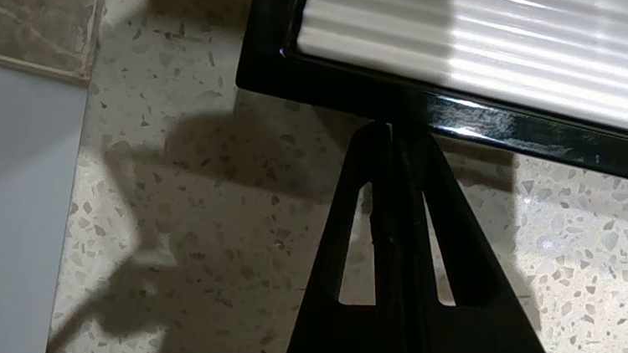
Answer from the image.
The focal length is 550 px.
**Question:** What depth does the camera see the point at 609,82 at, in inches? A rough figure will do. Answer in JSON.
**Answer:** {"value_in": 4}

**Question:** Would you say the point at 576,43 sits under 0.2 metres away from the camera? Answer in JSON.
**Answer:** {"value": true}

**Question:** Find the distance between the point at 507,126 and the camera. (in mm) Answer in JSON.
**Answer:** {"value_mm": 106}

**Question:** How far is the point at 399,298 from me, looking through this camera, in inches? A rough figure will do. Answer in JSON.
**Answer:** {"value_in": 3}

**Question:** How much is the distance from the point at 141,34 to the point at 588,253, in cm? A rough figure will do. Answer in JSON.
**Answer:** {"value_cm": 15}

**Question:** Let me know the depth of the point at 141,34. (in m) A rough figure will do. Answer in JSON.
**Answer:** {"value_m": 0.17}

